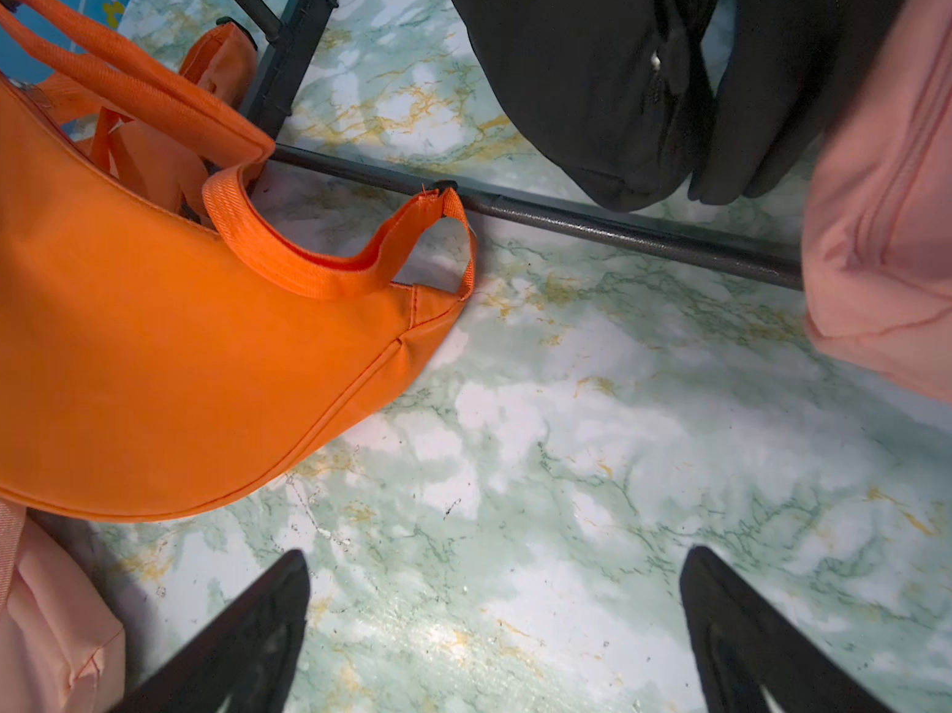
If the gripper moved a little to the left in this view, would it get closer to the orange tote? yes
Which side should I shove the black bag at (619, 79) from, right or left, so it slides out of the frame across the more distant side edge? right
If a tool sits on the right side of the orange tote in the camera's view and pushes it sideways, will the orange tote move away from the gripper? yes
